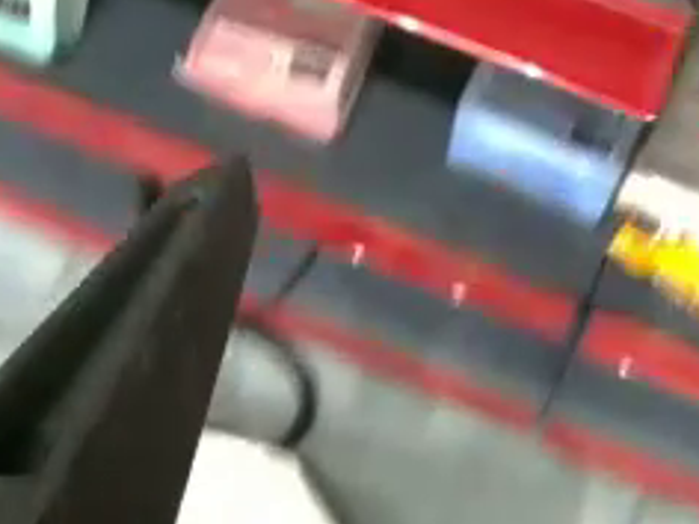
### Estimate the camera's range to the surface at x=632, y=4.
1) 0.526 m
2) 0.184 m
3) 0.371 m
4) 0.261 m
4) 0.261 m

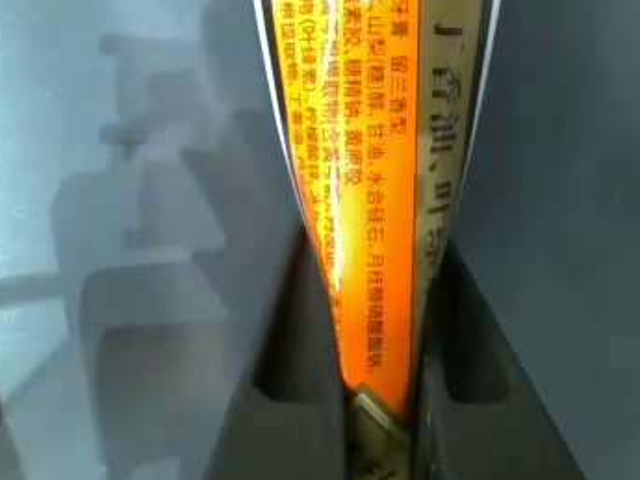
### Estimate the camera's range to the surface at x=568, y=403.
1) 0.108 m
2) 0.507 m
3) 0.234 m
3) 0.234 m

